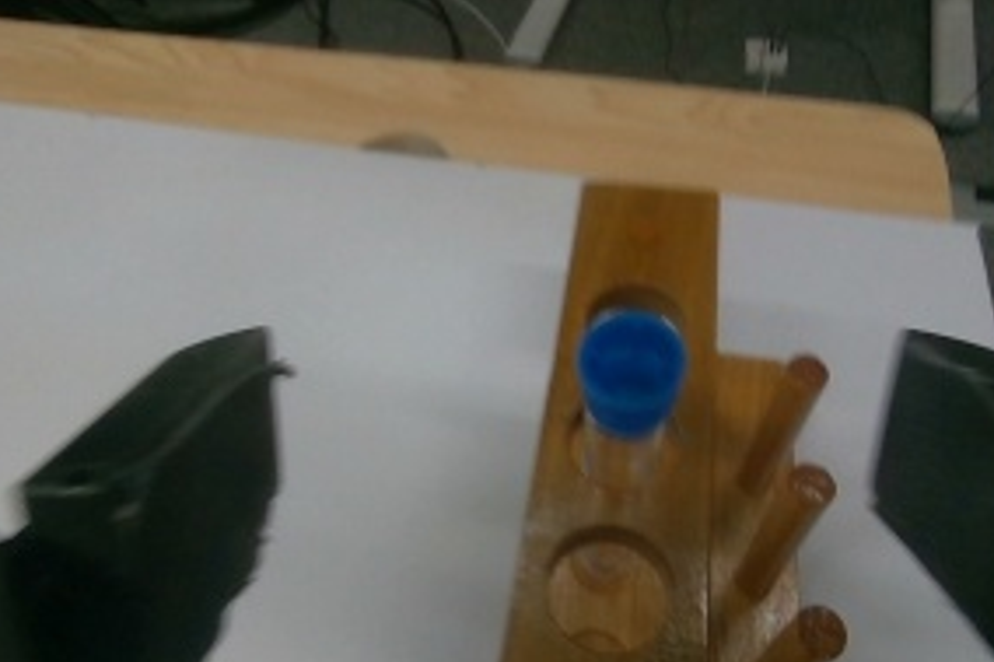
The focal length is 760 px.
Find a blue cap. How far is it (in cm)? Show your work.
Pixel: (631, 352)
Opposite edges: (631, 313), (631, 436)
Apparent size = 436 − 313 = 123 px
True size ≈ 1.9 cm
Depth = focal length × true size ÷ apparent size = 760 × 1.9 ÷ 123 = 11.7 cm
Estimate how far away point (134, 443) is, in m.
0.065
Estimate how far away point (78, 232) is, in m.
0.324
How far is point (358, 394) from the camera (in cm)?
26.5
